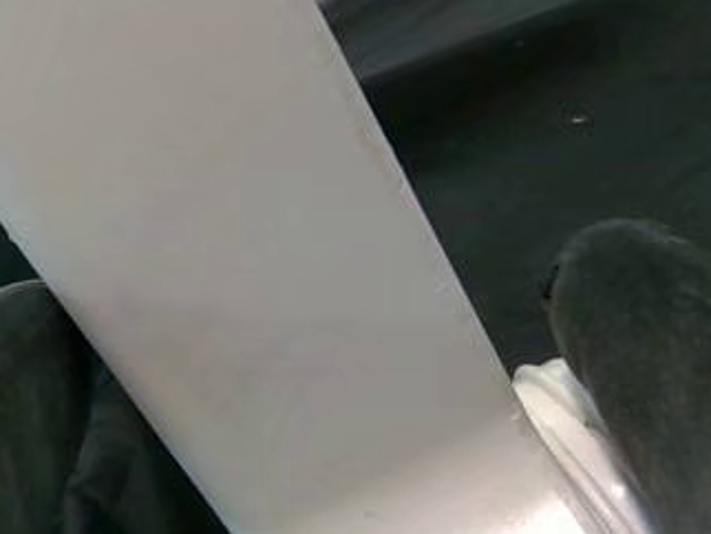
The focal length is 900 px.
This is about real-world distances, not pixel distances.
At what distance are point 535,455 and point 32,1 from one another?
66 mm

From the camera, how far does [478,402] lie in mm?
95

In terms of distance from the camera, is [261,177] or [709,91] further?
[709,91]

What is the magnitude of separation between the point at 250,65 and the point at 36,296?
30 millimetres

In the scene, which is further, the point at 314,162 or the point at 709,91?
the point at 709,91

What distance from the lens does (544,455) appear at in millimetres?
97

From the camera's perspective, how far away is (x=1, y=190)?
0.075 meters

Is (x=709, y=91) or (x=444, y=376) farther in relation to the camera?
(x=709, y=91)

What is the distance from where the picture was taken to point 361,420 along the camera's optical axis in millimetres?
92

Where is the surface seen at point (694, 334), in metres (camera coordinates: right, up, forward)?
(0.028, -0.005, 0.079)

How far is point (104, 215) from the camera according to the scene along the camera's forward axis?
7.7 centimetres

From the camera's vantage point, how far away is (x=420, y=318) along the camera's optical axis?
90 millimetres

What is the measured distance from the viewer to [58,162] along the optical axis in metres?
0.075

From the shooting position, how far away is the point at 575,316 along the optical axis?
0.323 feet

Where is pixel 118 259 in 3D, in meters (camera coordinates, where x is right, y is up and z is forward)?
(-0.021, 0.001, 0.079)

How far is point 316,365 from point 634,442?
3.2 centimetres

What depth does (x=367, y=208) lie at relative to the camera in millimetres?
83

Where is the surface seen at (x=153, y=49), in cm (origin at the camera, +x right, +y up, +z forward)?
(-1.7, 1.8, 7.3)
